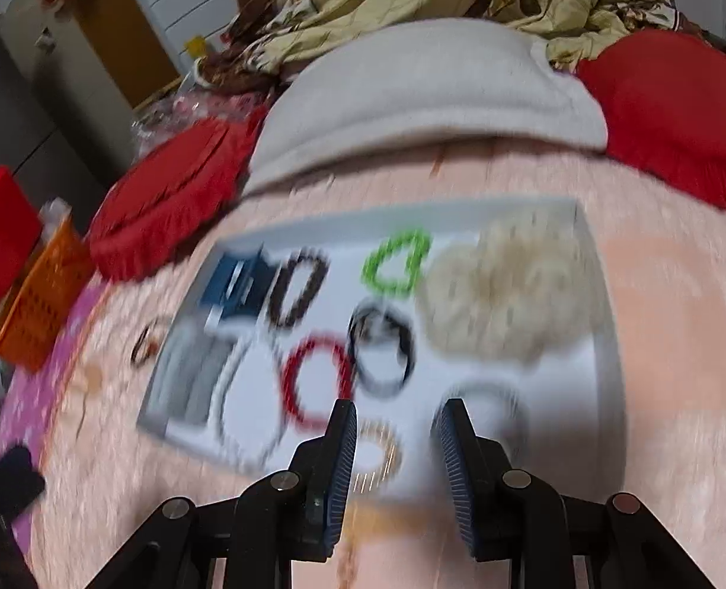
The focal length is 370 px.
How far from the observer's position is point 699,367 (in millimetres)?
152

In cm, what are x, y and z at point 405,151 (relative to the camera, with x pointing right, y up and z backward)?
(4.5, 16.2, -39.0)

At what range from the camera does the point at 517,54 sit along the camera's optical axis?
29.5cm

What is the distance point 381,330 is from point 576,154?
25.3 cm

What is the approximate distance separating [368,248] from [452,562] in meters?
0.24

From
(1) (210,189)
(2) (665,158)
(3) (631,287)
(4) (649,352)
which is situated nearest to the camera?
(4) (649,352)

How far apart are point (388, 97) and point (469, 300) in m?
0.23

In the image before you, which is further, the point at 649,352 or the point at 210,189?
the point at 210,189

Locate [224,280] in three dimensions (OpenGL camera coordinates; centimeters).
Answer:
(-12.7, 1.4, -31.7)

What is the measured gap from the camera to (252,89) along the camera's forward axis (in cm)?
75.8

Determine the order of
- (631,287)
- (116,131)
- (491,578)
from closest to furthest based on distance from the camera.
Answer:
(491,578) → (631,287) → (116,131)

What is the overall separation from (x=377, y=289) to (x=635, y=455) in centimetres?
21.2

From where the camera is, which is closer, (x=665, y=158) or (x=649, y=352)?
(x=649, y=352)

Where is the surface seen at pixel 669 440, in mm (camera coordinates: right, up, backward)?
(172, -80, -139)

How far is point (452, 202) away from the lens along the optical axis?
26.6cm

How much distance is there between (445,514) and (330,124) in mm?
360

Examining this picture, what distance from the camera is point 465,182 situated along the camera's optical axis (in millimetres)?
323

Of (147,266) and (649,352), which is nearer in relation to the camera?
(649,352)

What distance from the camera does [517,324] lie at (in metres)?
0.18

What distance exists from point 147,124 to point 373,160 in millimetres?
753

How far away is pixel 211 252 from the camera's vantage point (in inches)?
13.68

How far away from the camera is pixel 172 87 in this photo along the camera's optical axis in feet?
3.31

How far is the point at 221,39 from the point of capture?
898mm
